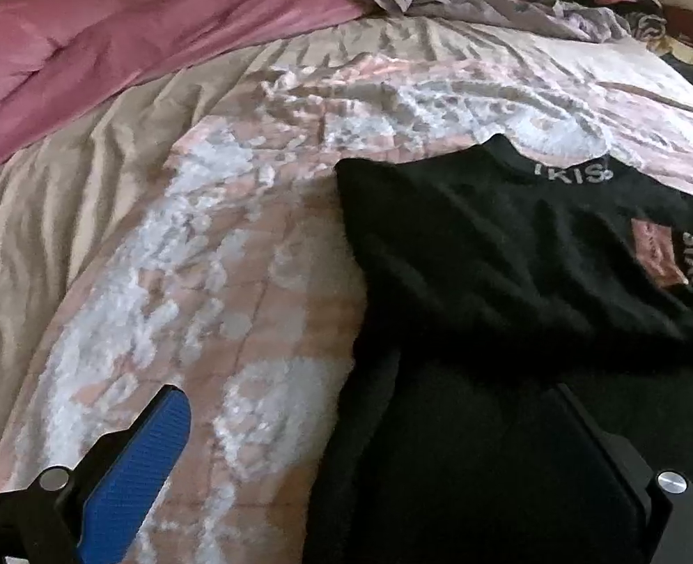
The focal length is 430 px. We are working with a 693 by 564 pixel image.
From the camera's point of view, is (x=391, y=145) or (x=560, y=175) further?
(x=391, y=145)

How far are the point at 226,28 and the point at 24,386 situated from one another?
27.70 inches

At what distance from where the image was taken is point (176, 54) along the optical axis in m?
0.645

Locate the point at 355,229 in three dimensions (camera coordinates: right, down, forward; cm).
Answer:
(0.6, -3.4, 27.6)

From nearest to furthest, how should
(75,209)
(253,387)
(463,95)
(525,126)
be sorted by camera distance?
1. (253,387)
2. (75,209)
3. (525,126)
4. (463,95)

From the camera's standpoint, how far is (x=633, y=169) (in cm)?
34.6

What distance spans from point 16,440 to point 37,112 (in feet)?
1.884

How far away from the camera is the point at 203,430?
0.200 meters

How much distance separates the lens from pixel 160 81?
0.616 metres

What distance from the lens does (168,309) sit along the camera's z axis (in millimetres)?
266

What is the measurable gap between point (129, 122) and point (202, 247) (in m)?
0.344

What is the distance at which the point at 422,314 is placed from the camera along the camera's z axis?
22.2 centimetres

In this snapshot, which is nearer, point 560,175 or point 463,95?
point 560,175

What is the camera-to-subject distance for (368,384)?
0.204 m

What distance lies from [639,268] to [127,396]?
339mm

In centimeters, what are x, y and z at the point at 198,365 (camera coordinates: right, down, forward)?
(-8.5, 4.8, 23.4)

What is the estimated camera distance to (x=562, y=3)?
808mm

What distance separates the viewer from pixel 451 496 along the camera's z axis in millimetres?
169

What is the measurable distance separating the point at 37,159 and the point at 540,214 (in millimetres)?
606

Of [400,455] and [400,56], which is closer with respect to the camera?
[400,455]

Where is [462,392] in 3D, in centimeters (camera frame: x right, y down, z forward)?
(5.8, 5.6, 20.6)

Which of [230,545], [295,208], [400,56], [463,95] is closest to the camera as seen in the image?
[230,545]

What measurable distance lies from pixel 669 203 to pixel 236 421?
39.5 cm
